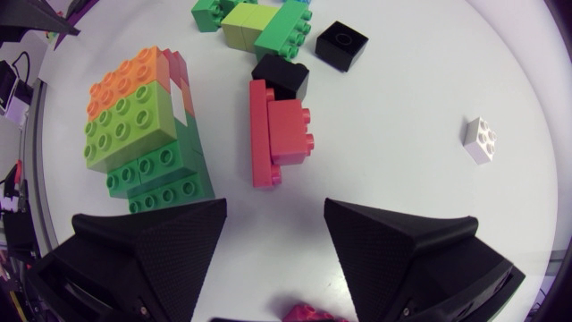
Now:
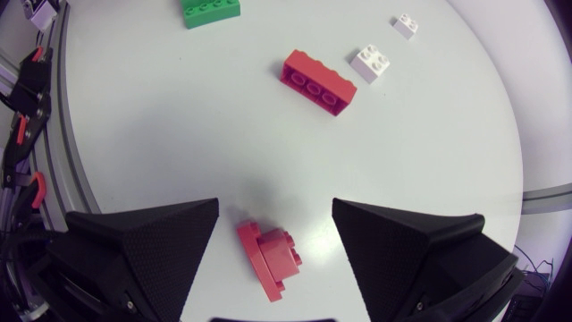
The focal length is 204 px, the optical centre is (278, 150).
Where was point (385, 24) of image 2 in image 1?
[455, 147]
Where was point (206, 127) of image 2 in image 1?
out of view
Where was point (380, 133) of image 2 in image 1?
out of view
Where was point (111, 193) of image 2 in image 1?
out of view
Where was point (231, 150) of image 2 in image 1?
out of view
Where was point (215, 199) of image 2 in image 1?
on the gripper
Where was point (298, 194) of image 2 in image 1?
out of view
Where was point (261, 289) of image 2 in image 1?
out of view
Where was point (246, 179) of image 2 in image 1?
out of view
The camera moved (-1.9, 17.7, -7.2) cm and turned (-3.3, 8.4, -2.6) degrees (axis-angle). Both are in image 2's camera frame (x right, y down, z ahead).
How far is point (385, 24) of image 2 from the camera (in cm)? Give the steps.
Match in image 1: (455, 147)
Lens distortion: too large to triangulate
Depth ≈ 22.3 cm
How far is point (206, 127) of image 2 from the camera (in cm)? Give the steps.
Match in image 1: out of view, so can't triangulate
Depth ≈ 16.8 cm
